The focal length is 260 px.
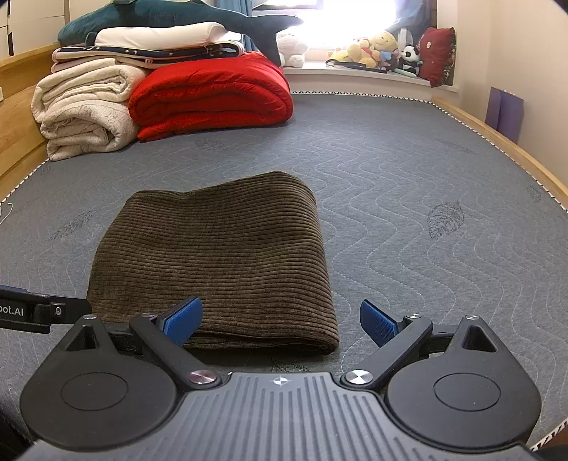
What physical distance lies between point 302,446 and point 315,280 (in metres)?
0.226

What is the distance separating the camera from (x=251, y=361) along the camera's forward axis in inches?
9.88

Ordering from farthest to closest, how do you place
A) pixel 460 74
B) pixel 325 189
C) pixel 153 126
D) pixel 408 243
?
pixel 460 74 → pixel 153 126 → pixel 325 189 → pixel 408 243

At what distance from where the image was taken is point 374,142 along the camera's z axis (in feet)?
2.305

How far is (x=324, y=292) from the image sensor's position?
0.840 feet

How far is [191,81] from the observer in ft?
2.218

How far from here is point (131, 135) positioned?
0.788 meters

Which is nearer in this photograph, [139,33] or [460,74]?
[139,33]

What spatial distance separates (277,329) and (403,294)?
18.0 cm

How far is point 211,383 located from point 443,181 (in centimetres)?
63.9

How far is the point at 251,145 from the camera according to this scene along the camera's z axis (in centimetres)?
70.1

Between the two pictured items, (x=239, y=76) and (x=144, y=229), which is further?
(x=239, y=76)

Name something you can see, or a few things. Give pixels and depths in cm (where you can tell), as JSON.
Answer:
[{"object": "red duvet", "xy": [213, 96], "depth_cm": 72.6}, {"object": "wooden bed rail", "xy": [504, 148]}]

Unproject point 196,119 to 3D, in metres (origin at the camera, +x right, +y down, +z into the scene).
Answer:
(-0.288, -0.398, 0.786)

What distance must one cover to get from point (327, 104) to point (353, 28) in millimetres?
835

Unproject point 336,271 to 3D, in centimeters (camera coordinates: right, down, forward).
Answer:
(7.2, 4.5, 34.8)

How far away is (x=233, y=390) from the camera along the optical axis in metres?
0.050

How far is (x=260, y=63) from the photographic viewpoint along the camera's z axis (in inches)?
29.85
